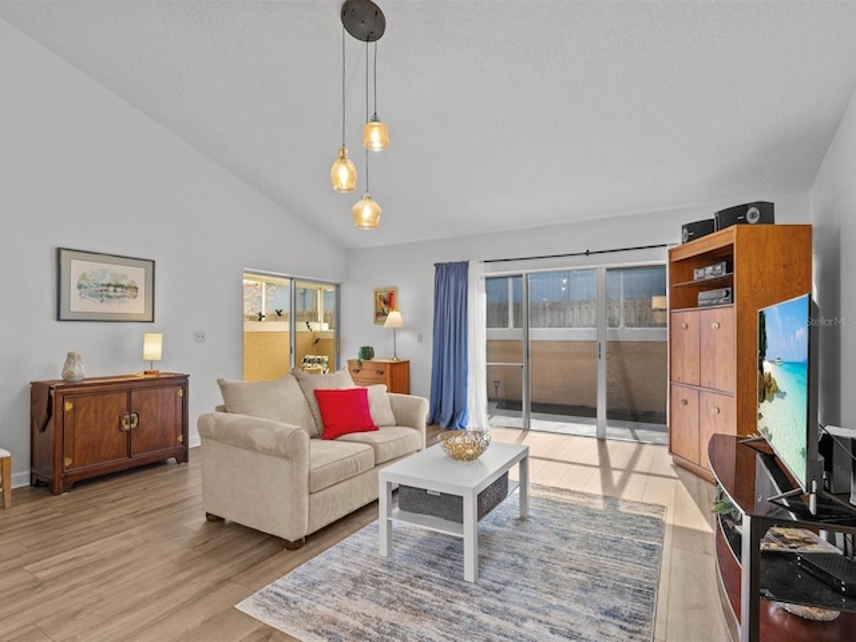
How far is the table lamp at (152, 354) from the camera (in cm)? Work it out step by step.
Opposite edges: (153, 332), (151, 375)
Physical span ≈ 37.6 cm
Span in the image = sqrt((153 - 151)^2 + (375 - 332)^2) = 43 px
Focal length ≈ 470 px
Distance from the camera = focal length * physical span / span in the image = 470 * 37.6 / 43 = 411.0 cm
